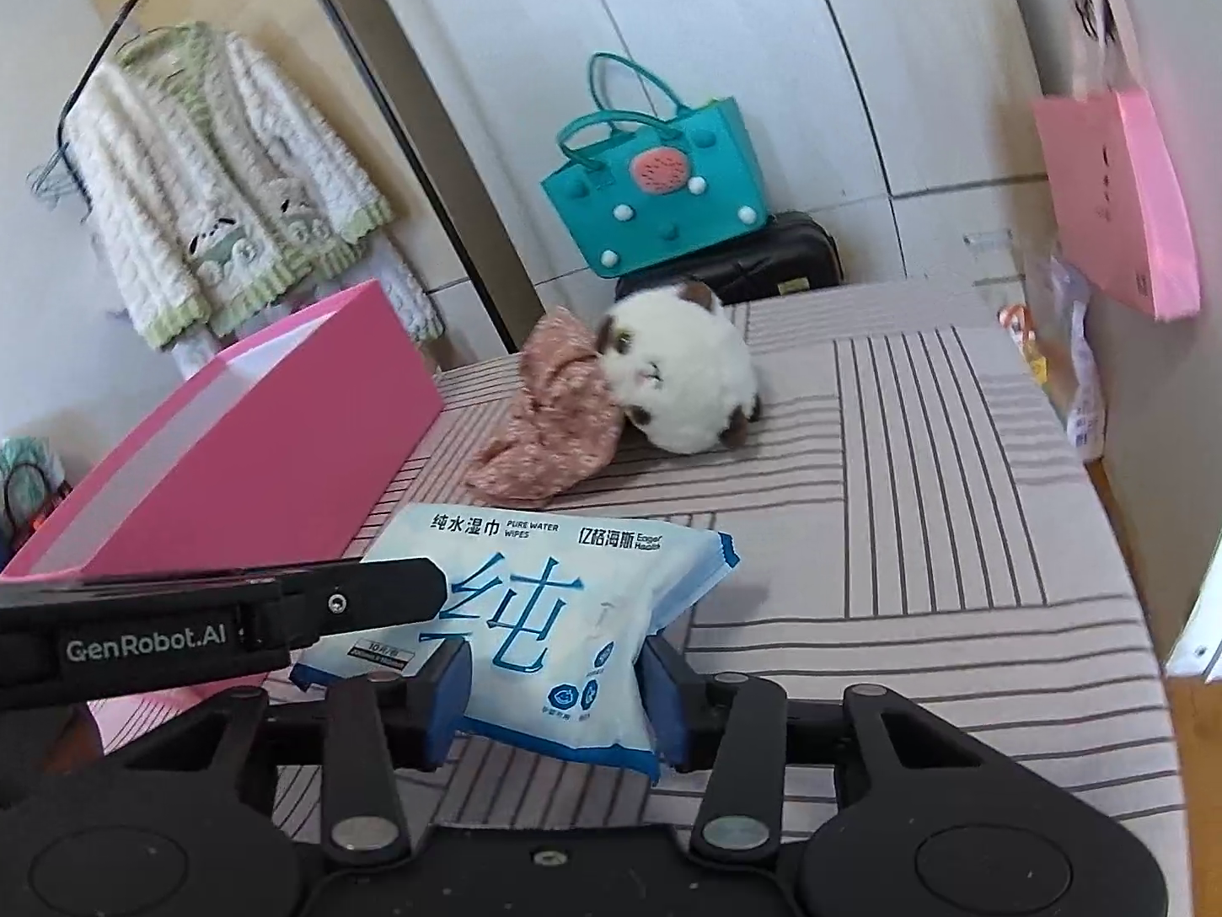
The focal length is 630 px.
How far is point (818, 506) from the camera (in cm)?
23.3
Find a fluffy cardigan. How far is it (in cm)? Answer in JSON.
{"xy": [226, 190], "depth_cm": 93.9}
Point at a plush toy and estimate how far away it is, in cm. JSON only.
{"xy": [675, 361], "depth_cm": 25.3}
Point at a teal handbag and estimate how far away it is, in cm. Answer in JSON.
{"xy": [661, 190], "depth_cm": 81.8}
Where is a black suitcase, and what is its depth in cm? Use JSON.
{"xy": [792, 255], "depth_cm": 81.0}
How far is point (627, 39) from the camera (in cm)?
81.9
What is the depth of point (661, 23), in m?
0.783
